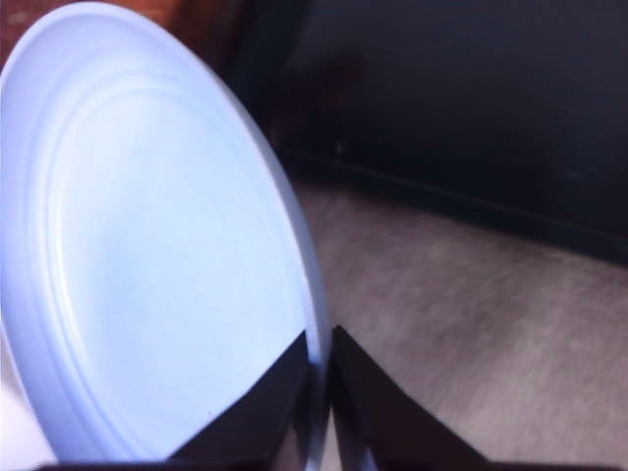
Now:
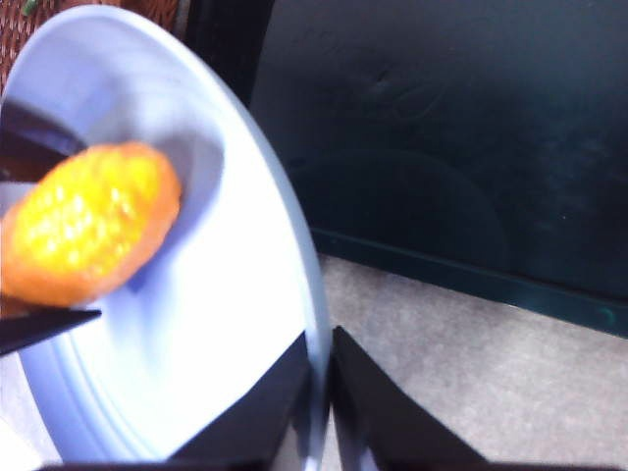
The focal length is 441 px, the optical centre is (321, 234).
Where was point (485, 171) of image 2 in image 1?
[526, 127]
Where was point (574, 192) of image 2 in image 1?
[601, 149]
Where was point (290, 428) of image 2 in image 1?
on the gripper
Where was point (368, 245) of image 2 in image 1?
[409, 186]
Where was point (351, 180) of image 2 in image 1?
[400, 127]
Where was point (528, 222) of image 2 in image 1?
[559, 172]
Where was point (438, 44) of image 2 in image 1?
[496, 18]
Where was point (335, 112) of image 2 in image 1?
[391, 67]
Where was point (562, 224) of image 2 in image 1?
[589, 174]
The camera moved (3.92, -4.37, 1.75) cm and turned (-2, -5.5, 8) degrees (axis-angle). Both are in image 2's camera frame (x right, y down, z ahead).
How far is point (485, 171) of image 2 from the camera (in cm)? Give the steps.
Same point in image 1: (526, 127)
Lens distortion: small
Without the rotation = (526, 127) rotated by (2, 5.5, -8) degrees = (563, 72)
Shift in y = 72 - 171 = -99 px
Pixels from centre = 72 - 234 = -162 px
Depth = (focal length * move down - pixels from centre * move ahead) / shift = (441 * (-4.37) - (-162) * 1.75) / (-99) = (-1927.17 - (-283.5)) / (-99) = -1643.67 / (-99) = 16.6 cm
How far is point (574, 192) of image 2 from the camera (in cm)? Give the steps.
Same point in image 1: (601, 149)
Lens distortion: small
Without the rotation = (601, 149) rotated by (2, 5.5, -8) degrees = (650, 82)
Shift in y = 82 - 192 = -110 px
Pixels from centre = 82 - 234 = -152 px
Depth = (focal length * move down - pixels from centre * move ahead) / shift = (441 * (-4.37) - (-152) * 1.75) / (-110) = (-1927.17 - (-266)) / (-110) = -1661.17 / (-110) = 15.1 cm
